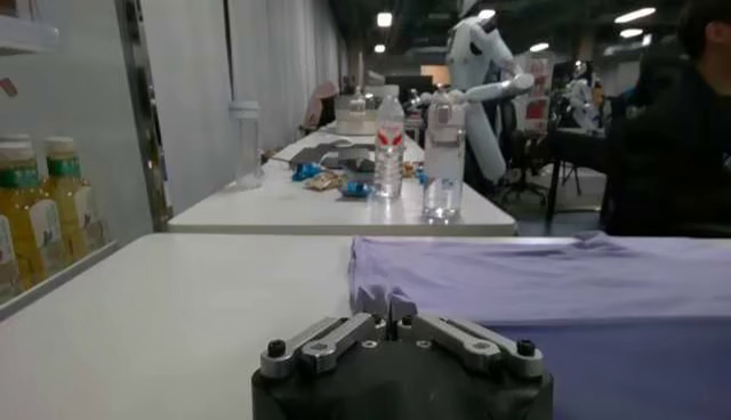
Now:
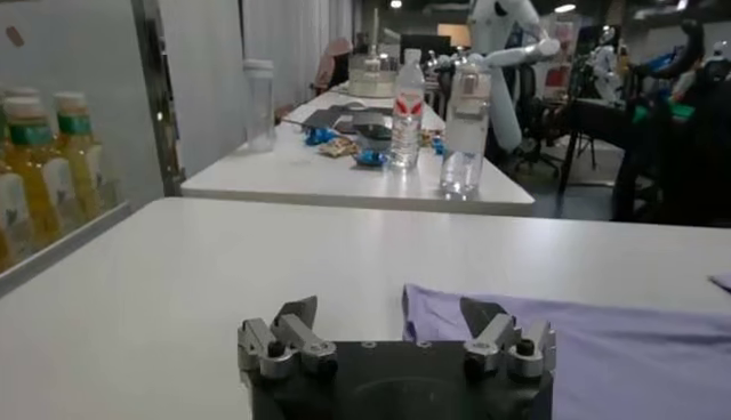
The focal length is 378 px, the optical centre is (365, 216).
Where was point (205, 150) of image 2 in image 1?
[195, 192]
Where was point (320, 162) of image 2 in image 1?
[306, 196]
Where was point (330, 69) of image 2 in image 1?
[318, 111]
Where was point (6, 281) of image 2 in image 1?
out of view
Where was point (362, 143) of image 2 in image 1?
[348, 176]
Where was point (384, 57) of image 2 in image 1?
[369, 97]
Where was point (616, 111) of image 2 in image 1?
[595, 138]
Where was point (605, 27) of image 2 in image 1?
[578, 63]
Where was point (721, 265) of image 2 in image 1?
[694, 272]
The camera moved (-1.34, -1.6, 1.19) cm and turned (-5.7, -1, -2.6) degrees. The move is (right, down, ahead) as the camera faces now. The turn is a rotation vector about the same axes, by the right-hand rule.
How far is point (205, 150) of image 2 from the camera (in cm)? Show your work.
Match in image 1: (195, 192)
Lens distortion: small
Without the rotation = (195, 192) rotated by (5.7, 1, 2.6) degrees = (203, 147)
Parallax in y = 147 - 150 = -3 px, too small to triangulate
Depth by eye ≈ 228.9 cm
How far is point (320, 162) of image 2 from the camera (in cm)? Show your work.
Match in image 1: (306, 196)
Lens distortion: small
Without the rotation = (306, 196) rotated by (5.7, 1, 2.6) degrees = (314, 156)
Parallax in x = 314 - 320 = -6 px, too small to triangulate
Depth by eye ≈ 78.3 cm
